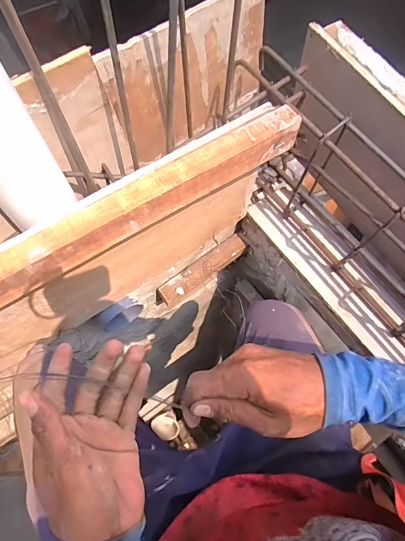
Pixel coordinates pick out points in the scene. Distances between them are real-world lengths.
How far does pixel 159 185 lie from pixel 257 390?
283mm

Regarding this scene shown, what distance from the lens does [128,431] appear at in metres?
0.331

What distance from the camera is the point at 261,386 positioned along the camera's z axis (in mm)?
294

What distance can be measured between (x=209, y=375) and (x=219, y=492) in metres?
0.262

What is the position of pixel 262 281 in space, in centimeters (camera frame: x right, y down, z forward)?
(16.8, 3.2, 104.6)

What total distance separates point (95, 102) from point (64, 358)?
1.121 ft

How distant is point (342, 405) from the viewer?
29.7cm

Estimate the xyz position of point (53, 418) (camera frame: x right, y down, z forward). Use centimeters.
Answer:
(-11.1, 11.1, 27.8)

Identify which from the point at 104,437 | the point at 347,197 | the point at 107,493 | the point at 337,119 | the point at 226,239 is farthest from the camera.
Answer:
the point at 226,239

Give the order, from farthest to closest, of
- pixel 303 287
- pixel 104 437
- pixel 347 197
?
pixel 303 287 > pixel 347 197 > pixel 104 437

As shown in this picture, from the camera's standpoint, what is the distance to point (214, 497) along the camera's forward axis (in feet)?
1.557

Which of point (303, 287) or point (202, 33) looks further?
point (303, 287)

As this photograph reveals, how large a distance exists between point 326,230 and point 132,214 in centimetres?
46.0

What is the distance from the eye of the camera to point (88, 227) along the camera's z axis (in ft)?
1.471

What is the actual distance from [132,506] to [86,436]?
6.7 cm

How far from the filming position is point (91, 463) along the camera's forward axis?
276 mm

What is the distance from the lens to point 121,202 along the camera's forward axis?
0.457 m

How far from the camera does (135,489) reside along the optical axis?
30.9 cm

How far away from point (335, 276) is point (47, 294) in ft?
1.707

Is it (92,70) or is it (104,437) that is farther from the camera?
(92,70)

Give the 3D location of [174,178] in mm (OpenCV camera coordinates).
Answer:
(-35, -116, 470)

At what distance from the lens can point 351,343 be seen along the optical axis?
0.713 meters

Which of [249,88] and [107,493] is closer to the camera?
[107,493]
